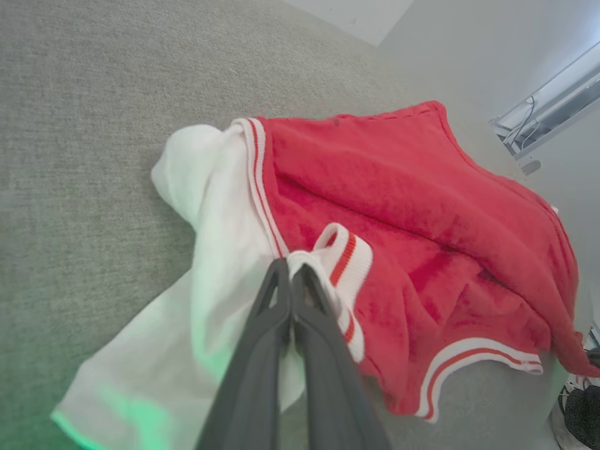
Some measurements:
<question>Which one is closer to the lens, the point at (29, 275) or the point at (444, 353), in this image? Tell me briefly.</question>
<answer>the point at (29, 275)</answer>
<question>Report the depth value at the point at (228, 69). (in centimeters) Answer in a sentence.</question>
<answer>Its depth is about 19.6 centimeters.</answer>
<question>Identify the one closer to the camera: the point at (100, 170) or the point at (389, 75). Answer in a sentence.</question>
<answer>The point at (100, 170) is closer.</answer>
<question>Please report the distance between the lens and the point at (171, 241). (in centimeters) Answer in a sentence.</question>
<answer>Its depth is about 12.8 centimeters.</answer>
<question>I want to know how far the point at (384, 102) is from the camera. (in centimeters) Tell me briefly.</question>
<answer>Maybe 28.4 centimeters.</answer>
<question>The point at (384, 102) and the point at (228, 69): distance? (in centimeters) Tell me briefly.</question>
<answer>Approximately 15.3 centimeters.</answer>
